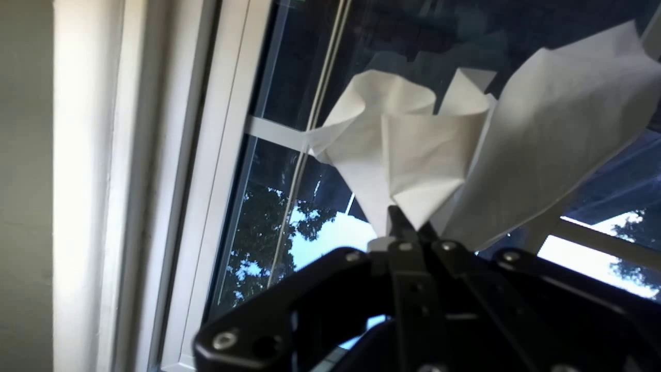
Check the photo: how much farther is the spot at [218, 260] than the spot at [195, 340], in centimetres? 26.8 cm
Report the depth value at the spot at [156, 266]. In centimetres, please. 32.2 cm
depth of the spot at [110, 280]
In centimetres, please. 29.6 cm
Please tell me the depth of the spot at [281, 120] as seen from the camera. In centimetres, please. 30.2 cm
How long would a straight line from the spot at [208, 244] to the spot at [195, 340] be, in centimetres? 26.0 cm
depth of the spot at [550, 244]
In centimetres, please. 31.6 cm
